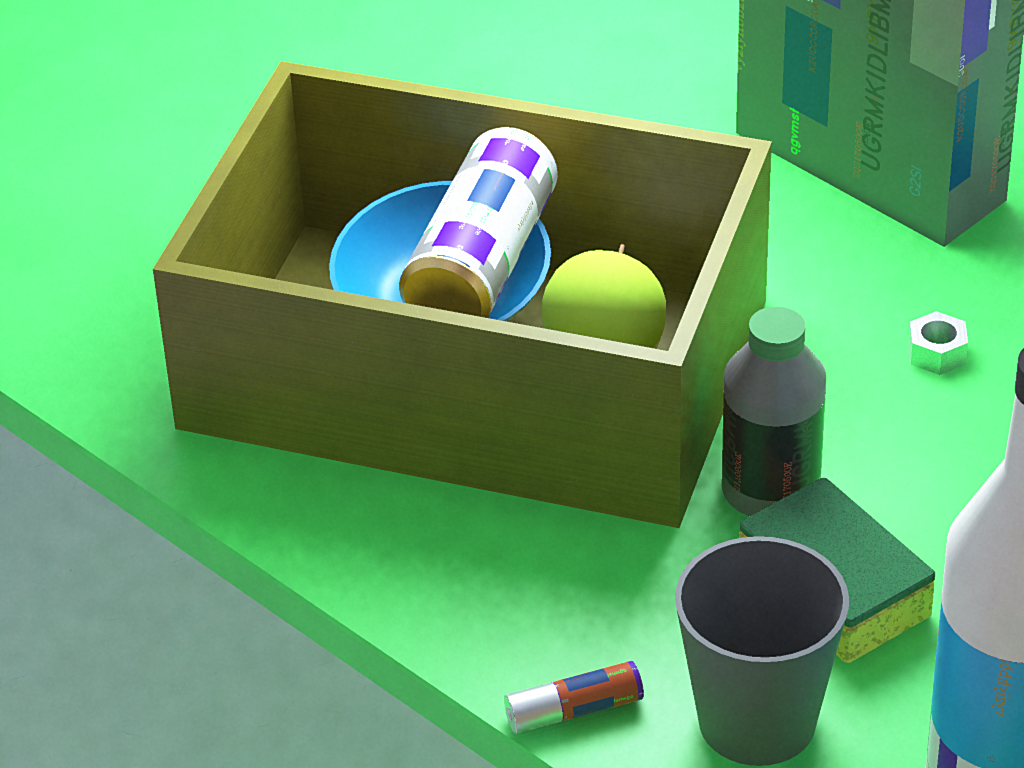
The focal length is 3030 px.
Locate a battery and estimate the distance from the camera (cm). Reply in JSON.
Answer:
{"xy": [573, 697], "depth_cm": 155.8}

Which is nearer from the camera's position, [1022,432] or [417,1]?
[1022,432]

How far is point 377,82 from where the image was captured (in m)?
1.79

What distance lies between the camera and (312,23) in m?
2.04

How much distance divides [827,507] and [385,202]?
33.3 centimetres

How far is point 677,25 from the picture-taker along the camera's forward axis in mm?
2026

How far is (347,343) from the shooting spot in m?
1.66

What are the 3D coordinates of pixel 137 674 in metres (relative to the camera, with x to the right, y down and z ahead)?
(-0.350, 0.272, 2.838)

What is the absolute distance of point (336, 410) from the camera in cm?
169.4

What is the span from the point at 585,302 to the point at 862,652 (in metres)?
0.24

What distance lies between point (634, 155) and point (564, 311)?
144 millimetres

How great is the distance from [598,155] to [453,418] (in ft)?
0.65

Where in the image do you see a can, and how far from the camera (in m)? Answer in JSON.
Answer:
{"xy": [481, 224], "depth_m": 1.668}

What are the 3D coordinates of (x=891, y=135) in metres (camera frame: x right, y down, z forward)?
(0.229, -0.150, 1.828)

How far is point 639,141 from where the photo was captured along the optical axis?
68.90 inches

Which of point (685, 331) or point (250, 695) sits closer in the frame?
point (685, 331)

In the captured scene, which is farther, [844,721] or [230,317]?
[230,317]

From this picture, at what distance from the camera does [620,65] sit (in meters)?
1.99

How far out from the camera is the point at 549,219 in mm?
1810
